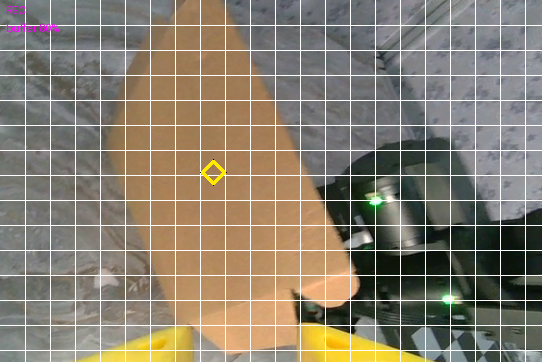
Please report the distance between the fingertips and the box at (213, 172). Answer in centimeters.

16.6 centimeters

